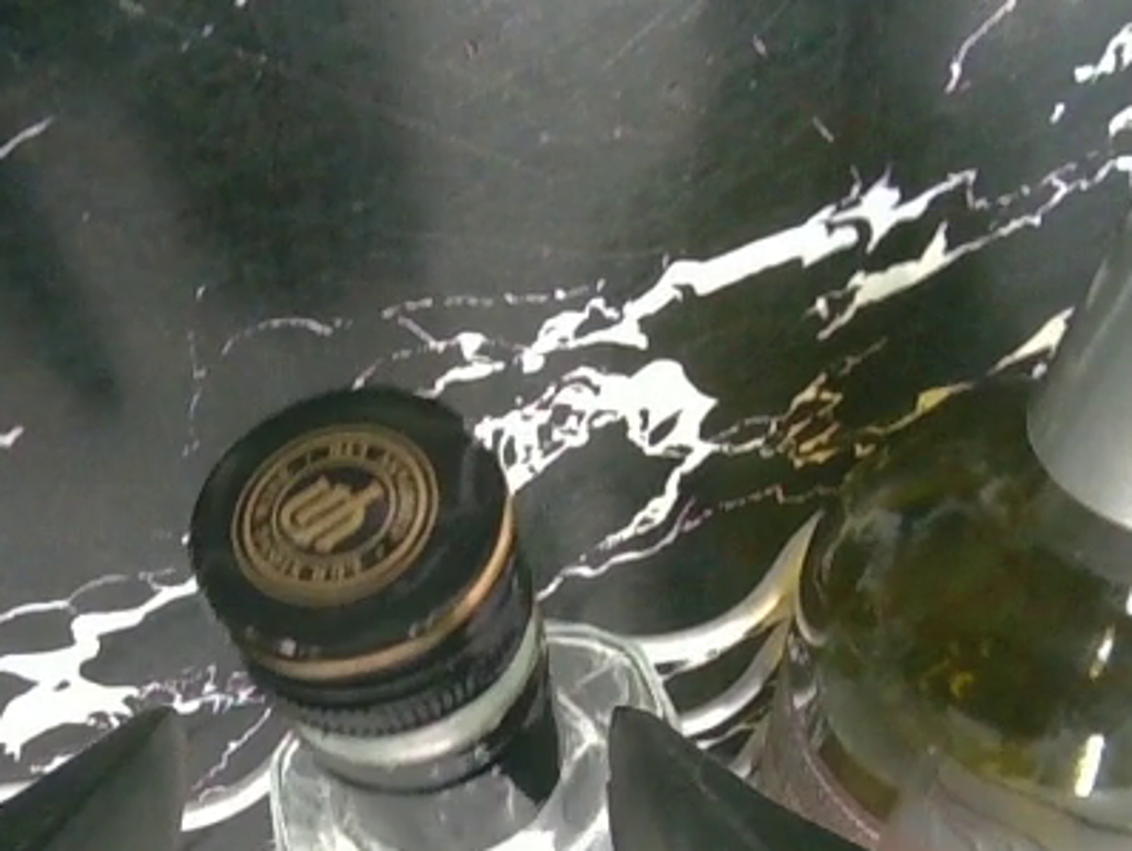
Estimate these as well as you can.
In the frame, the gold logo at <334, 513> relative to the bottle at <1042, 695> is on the left.
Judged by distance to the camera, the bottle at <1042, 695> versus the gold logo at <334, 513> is farther.
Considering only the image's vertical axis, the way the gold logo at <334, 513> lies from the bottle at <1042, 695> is up.
